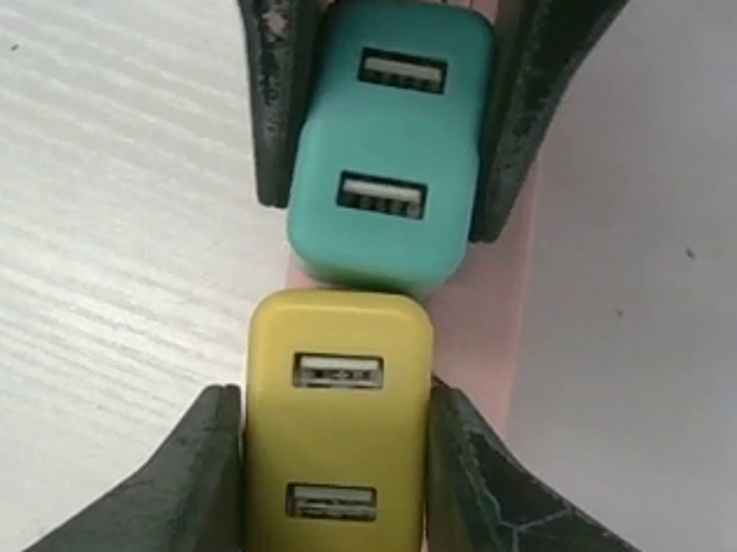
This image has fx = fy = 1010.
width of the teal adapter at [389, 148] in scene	2.5 cm
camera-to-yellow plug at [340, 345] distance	13.9 cm
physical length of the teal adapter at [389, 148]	4.1 cm
